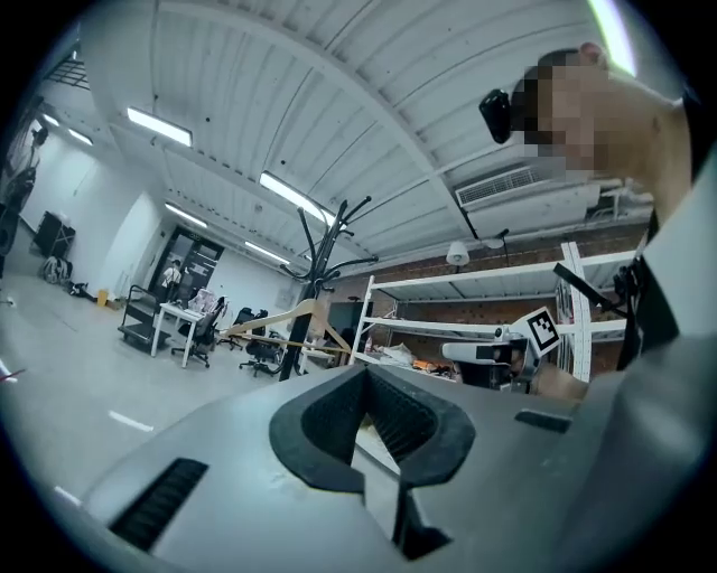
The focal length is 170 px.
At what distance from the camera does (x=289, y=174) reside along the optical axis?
6.304 ft

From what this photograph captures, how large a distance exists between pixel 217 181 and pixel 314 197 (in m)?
1.918

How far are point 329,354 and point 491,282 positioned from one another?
2728 mm

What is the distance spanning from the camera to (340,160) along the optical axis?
1.632 metres

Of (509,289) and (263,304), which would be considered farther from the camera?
(263,304)

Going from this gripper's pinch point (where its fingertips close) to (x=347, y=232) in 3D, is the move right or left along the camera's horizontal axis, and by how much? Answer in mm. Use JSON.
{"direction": "left", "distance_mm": 78}

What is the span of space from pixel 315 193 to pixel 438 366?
101.91 inches

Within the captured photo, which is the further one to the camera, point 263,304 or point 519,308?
point 263,304

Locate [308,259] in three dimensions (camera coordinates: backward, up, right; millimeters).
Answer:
(-4285, 680, -1400)

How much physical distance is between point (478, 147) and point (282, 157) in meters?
2.129

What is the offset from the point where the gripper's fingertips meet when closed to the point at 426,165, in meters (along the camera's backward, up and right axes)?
(-1.149, 1.117, 0.559)

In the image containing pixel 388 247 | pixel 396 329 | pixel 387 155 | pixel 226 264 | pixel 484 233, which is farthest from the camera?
pixel 226 264

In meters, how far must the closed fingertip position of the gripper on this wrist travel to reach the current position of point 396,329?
2.343

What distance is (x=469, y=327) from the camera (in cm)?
115.9

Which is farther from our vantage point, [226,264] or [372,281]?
[226,264]

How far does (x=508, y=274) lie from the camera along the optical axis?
1.060 m

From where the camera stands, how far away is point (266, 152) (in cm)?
160.8

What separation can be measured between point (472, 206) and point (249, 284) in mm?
5808

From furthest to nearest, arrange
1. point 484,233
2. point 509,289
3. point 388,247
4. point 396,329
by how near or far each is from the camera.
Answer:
point 388,247
point 396,329
point 484,233
point 509,289

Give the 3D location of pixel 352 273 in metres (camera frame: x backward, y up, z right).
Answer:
(-3.832, 0.259, -0.222)

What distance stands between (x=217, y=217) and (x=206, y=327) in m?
2.846

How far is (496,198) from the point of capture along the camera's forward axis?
4.207 feet

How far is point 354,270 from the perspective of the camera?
377.8 cm

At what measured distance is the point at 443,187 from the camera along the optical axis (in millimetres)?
1423

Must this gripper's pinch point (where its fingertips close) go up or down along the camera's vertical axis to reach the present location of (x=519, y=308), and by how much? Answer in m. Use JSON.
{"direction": "down", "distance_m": 0.180}

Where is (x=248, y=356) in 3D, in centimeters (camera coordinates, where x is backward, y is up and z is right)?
(-340.5, -170.8, -271.0)

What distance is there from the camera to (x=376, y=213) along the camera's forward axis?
7.666 ft
